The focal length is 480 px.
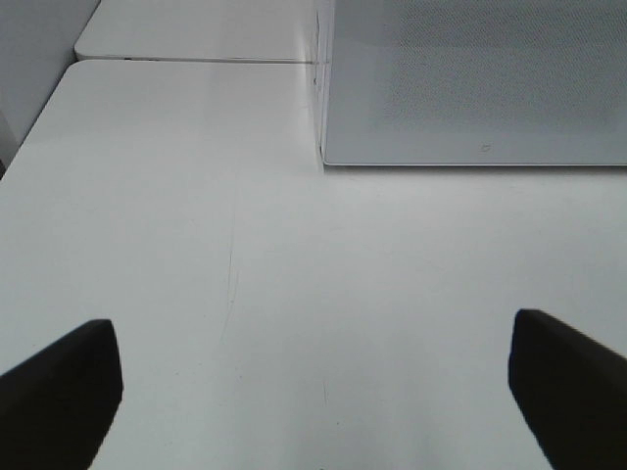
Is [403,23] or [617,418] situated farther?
[403,23]

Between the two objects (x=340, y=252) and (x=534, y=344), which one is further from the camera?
(x=340, y=252)

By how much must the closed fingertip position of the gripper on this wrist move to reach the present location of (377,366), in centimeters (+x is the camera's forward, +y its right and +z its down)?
(27.1, 5.3, 9.2)

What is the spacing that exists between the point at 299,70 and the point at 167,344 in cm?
44.3

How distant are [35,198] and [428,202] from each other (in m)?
0.414

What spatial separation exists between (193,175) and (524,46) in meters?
0.355

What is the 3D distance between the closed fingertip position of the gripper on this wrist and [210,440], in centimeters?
27.4

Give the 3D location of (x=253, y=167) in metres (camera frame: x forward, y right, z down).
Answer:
(0.551, -0.067, -0.052)

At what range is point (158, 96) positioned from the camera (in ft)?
2.108

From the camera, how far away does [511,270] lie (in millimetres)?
460

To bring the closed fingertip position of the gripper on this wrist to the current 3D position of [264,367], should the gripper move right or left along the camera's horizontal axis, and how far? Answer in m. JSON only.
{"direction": "left", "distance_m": 0.038}

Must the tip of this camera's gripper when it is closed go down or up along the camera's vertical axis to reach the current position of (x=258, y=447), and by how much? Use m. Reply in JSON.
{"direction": "down", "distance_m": 0.135}

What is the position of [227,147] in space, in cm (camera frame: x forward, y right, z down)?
(57.4, -10.0, -7.9)

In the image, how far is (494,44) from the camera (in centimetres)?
43.5

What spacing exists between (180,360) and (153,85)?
0.411 meters

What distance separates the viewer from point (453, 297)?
17.23 inches

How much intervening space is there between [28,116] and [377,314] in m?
0.475

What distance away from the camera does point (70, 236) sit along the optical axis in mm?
476

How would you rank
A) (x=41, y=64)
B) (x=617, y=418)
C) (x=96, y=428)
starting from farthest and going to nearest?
(x=41, y=64) → (x=96, y=428) → (x=617, y=418)

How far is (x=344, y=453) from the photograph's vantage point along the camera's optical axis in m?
0.345

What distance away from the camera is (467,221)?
500 millimetres

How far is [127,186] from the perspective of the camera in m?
0.526

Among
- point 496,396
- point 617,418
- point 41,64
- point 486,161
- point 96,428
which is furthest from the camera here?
point 41,64

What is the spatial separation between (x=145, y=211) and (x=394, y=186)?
10.49 inches

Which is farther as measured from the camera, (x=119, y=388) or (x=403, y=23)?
(x=403, y=23)

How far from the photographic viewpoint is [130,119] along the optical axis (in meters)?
0.605

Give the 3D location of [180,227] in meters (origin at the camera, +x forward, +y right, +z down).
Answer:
(0.487, -0.132, 0.014)
